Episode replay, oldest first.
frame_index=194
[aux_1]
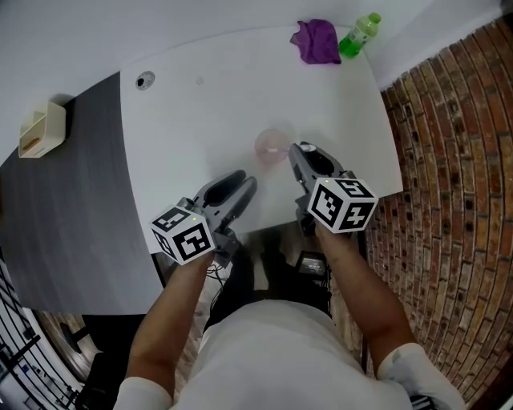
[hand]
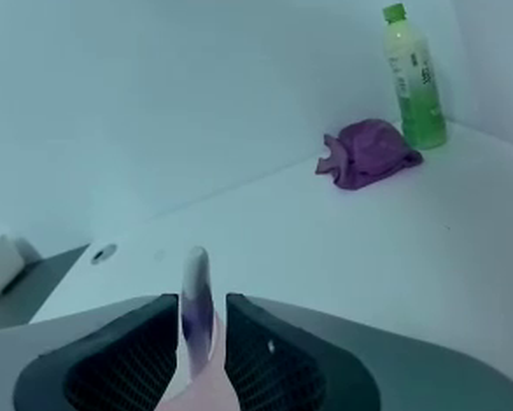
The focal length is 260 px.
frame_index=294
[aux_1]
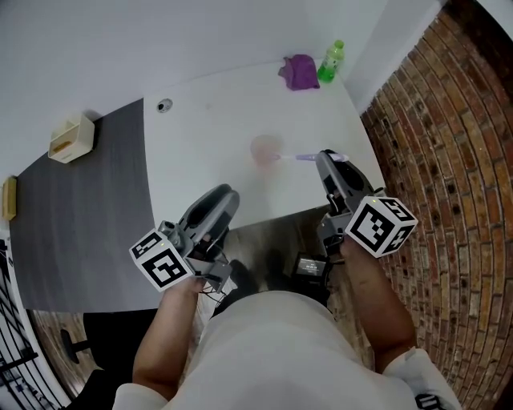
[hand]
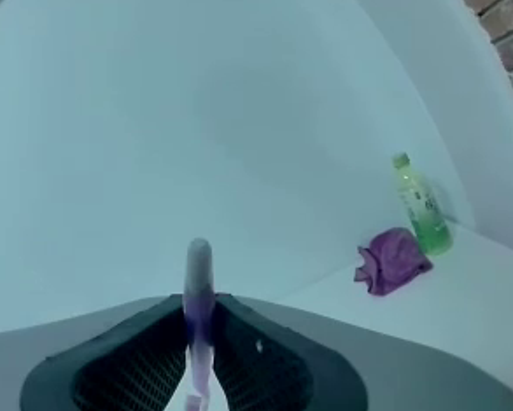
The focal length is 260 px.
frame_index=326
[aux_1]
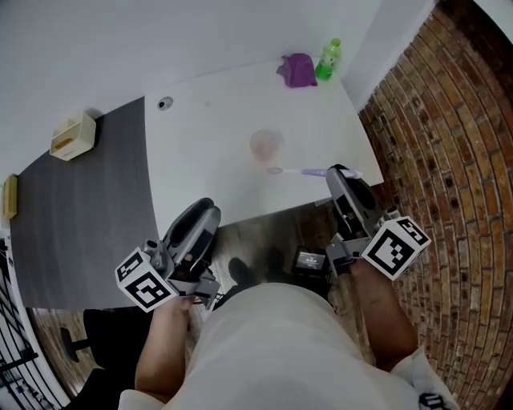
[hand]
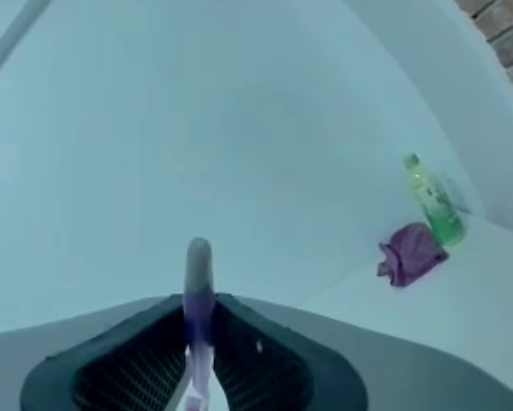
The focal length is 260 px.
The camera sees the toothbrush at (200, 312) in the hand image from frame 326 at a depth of ten centimetres.
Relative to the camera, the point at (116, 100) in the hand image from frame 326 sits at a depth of sixty-six centimetres.
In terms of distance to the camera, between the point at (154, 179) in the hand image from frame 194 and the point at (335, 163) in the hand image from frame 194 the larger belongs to the point at (154, 179) in the hand image from frame 194.
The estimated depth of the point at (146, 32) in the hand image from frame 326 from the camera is sixty-one centimetres.
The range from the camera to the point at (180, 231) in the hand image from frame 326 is seventy-one centimetres.
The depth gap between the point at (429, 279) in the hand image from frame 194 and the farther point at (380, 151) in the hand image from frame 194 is seventeen centimetres.
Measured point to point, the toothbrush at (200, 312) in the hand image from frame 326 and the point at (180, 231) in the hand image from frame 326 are sixty-four centimetres apart.
